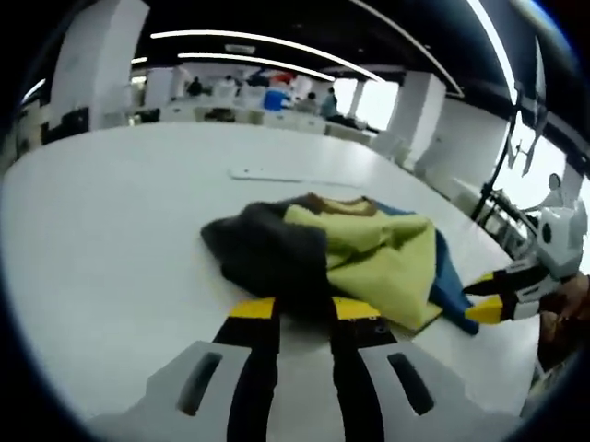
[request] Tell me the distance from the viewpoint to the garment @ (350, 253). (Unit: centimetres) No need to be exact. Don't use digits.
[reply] Seventeen centimetres
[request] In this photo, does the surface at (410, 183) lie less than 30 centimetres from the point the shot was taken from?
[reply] No
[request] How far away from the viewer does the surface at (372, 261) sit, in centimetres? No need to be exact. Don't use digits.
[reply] Seventeen centimetres
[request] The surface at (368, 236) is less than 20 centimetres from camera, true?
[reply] Yes
